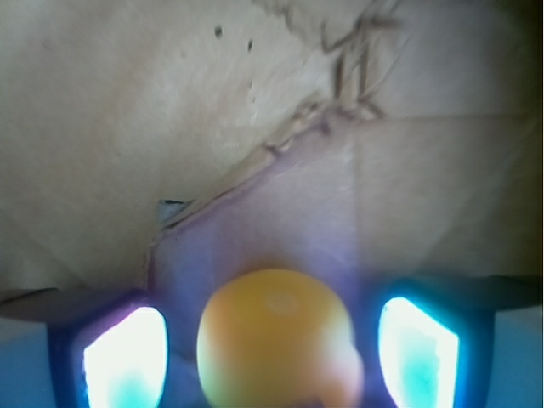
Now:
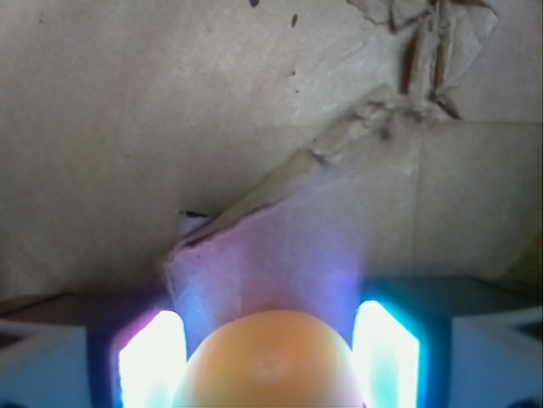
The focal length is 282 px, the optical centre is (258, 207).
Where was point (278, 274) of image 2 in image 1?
[245, 249]
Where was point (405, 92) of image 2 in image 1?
[338, 97]
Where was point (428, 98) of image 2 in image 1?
[357, 101]
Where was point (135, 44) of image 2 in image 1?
[125, 66]
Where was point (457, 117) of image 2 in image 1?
[383, 115]
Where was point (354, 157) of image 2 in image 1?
[301, 150]
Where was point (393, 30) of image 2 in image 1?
[326, 51]
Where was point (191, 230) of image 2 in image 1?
[169, 216]
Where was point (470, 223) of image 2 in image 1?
[403, 201]
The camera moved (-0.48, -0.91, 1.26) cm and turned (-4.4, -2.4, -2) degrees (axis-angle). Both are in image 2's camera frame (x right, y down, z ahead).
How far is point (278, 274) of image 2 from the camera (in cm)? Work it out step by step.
Same point in image 1: (245, 249)
Lens distortion: small
Without the rotation = (245, 249) rotated by (4.4, 2.4, 2) degrees = (256, 227)
Disparity in y = 227 − 274 = -47 px
Pixels from centre = 227 − 207 = 20 px
Depth = (focal length × move down − pixels from centre × move ahead) ÷ disparity = (282 × (-0.91) − 20 × 1.26) ÷ (-47) = (-256.62 − 25.2) ÷ (-47) = -281.82 ÷ (-47) = 6.0 cm
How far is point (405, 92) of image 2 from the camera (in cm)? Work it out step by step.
Same point in image 1: (338, 97)
Lens distortion: too large to triangulate
Estimated depth ≈ 5.3 cm
